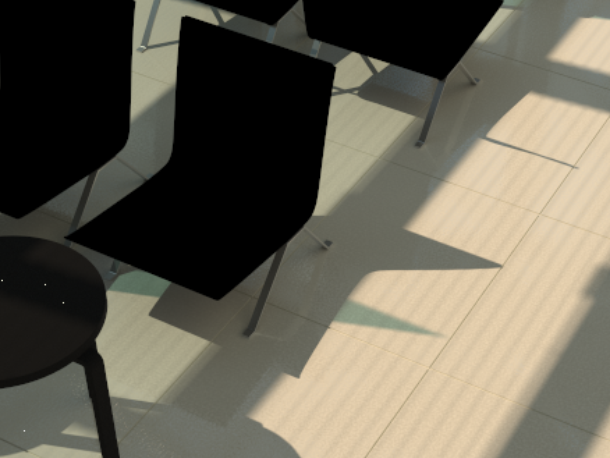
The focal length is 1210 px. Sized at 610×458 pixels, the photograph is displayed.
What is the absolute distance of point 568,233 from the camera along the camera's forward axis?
5.42 metres

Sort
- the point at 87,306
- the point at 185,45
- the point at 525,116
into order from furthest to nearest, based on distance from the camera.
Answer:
1. the point at 525,116
2. the point at 185,45
3. the point at 87,306

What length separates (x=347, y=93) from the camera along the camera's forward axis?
20.5ft

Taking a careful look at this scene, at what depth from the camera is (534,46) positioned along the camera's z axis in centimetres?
663

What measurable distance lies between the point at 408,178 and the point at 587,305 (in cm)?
111

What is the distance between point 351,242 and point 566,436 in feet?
4.49

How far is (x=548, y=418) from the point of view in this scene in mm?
4550

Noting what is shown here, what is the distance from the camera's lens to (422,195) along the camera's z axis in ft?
18.4

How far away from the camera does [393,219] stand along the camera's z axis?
549 cm

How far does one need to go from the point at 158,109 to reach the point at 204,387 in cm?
191

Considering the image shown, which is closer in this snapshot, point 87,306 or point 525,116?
point 87,306

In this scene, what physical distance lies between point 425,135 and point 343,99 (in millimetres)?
524

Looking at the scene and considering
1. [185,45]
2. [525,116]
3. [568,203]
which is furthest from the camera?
[525,116]

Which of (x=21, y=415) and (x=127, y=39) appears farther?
(x=127, y=39)

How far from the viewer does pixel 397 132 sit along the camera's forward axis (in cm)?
600

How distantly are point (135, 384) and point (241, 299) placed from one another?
0.62 metres

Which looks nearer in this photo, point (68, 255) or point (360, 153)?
point (68, 255)

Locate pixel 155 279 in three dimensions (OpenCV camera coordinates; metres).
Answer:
(-0.63, 0.22, 5.16)

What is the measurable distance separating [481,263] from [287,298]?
86 cm

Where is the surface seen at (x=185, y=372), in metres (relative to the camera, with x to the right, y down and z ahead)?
(-0.46, 0.56, 4.73)

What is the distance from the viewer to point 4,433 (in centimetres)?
448

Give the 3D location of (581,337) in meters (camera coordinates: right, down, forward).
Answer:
(1.13, 0.44, 4.90)

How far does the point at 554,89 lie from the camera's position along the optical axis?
6.31 m
